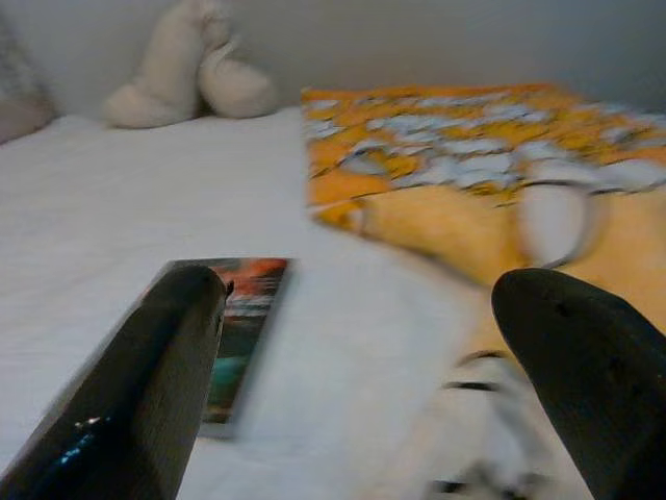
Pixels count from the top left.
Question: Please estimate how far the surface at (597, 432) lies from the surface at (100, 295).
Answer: 464 millimeters.

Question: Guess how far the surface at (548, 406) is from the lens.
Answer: 86 millimeters.

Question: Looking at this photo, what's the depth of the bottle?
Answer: The camera can't see the bottle from here.

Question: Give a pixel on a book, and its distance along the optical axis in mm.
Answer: (245, 322), 370 millimeters

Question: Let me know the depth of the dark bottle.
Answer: I can't answer that: there isn't a dark bottle in the photo.

